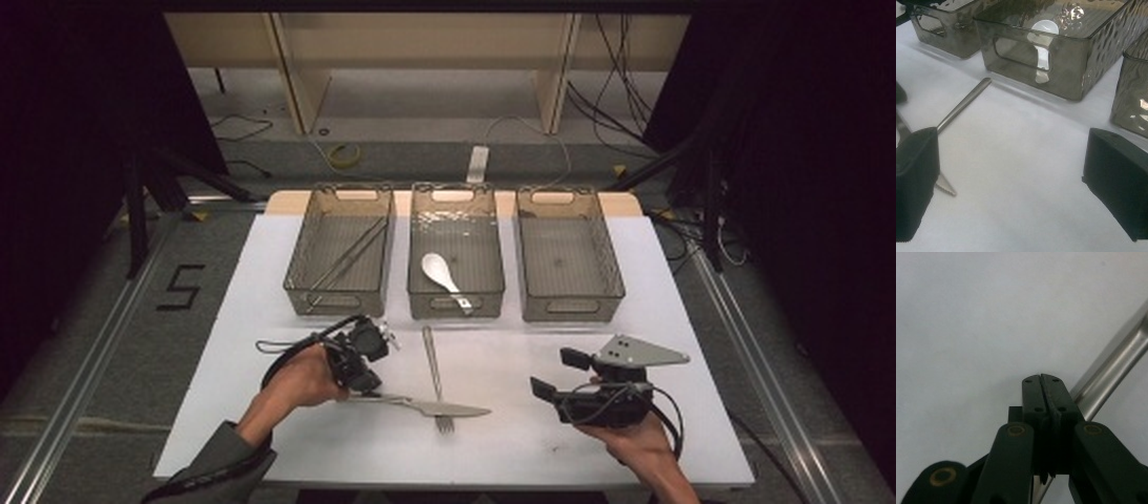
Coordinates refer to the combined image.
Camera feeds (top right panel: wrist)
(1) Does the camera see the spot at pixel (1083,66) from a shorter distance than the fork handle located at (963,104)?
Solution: yes
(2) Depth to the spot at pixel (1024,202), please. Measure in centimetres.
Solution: Approximately 19.3 cm.
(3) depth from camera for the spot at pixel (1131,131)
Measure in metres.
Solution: Somewhere near 0.234 m.
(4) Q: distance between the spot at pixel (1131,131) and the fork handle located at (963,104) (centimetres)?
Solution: I get 18.5 cm.
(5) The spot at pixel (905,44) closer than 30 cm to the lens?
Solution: no
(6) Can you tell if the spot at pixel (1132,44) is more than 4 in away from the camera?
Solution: yes
